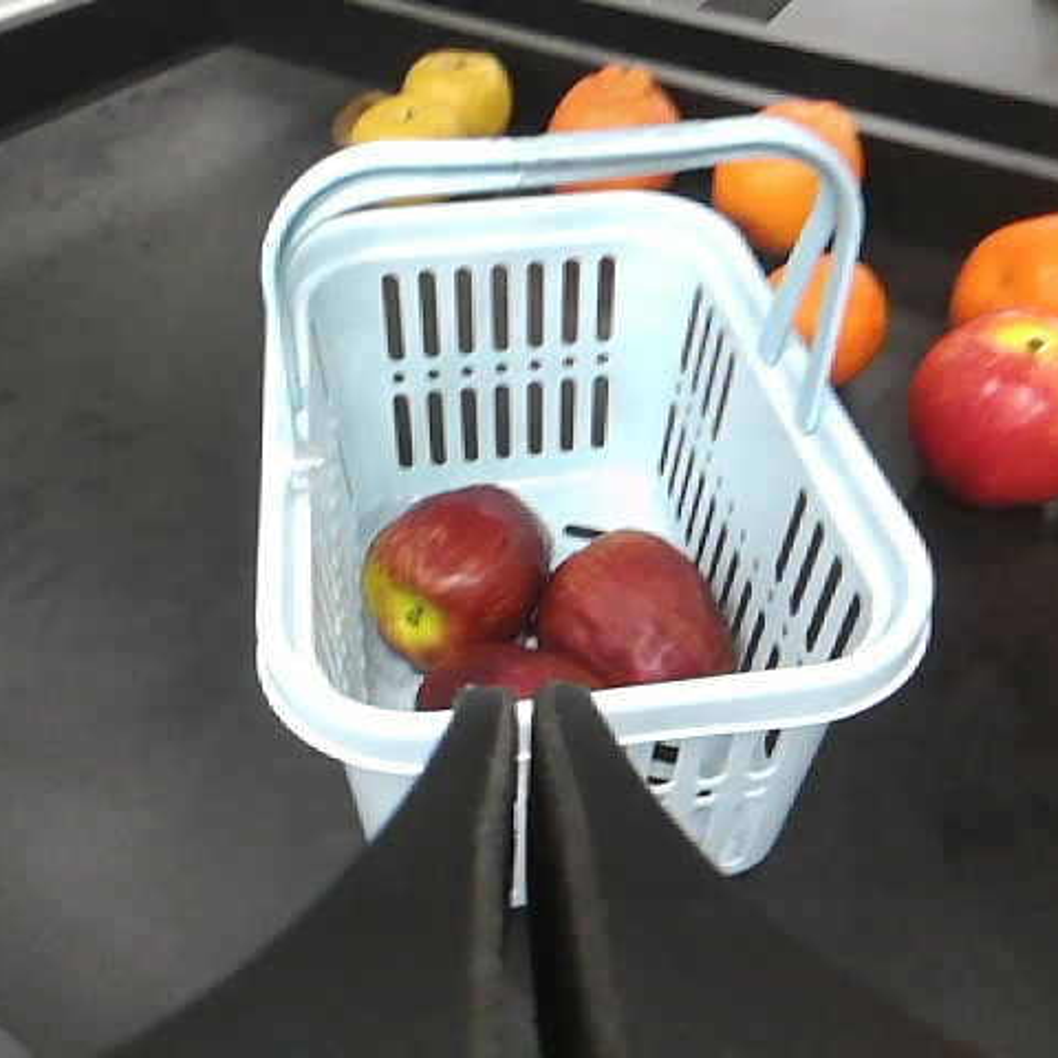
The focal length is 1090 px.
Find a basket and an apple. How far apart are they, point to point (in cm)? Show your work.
Basket: pixel (591, 353), depth ~ 52.7 cm
Apple: pixel (1017, 402), depth ~ 51.2 cm
Offset across the image ~ 19.7 cm
Depth offset = 52.7 - 51.2 = 1.5 cm
Straight-line distance = sqrt(offset across the image**2 + depth offset**2) = sqrt(19.7**2 + 1.5**2) = 19.8 cm
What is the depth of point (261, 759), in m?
0.45
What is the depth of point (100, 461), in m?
0.59
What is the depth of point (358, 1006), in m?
0.06
